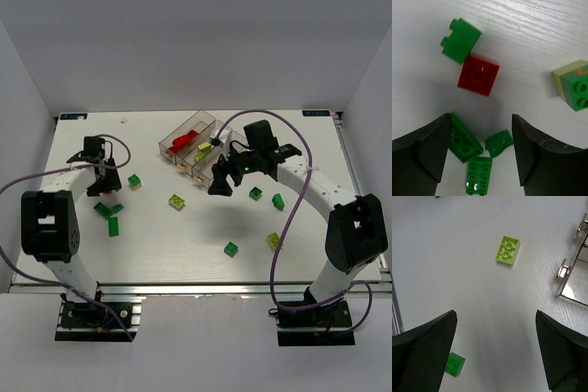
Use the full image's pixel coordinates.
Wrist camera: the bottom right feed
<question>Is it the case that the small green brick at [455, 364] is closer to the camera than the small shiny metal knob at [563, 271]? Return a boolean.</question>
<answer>false</answer>
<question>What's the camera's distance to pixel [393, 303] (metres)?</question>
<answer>0.378 m</answer>
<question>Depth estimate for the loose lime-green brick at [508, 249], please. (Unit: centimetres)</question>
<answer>29.2 cm</answer>
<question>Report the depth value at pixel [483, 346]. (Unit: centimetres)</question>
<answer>30.7 cm</answer>
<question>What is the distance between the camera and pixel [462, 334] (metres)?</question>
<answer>0.322 m</answer>
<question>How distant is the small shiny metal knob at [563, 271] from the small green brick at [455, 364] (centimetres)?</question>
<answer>25.4 cm</answer>
